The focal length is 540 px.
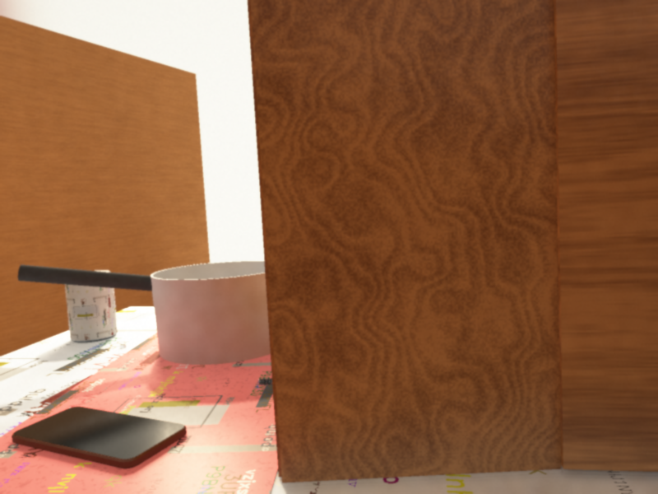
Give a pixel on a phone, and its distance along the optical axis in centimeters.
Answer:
[100, 436], 48.8 centimeters

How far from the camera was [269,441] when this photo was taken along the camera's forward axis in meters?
0.478

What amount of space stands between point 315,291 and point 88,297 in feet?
2.000

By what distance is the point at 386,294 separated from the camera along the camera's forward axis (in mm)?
394

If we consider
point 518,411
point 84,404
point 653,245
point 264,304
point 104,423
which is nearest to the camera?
point 653,245

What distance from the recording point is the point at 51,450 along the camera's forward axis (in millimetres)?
479

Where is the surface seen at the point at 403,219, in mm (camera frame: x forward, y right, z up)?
(389, 54, 20)

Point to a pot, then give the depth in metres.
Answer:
(191, 307), 0.711 metres

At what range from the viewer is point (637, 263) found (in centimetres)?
37.7

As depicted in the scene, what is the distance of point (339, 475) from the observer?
0.407m

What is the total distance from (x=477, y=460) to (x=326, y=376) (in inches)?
5.13

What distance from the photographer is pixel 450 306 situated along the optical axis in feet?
1.294

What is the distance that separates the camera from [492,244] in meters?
0.390

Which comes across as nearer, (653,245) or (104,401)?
(653,245)

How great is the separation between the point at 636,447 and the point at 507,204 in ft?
0.653

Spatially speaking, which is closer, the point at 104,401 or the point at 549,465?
the point at 549,465

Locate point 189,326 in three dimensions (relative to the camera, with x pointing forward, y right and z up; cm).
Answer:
(71.6, -18.5, -10.6)

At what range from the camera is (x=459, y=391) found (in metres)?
0.400

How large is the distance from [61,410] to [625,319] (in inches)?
21.75

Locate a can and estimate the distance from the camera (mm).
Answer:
[90, 313], 872 mm
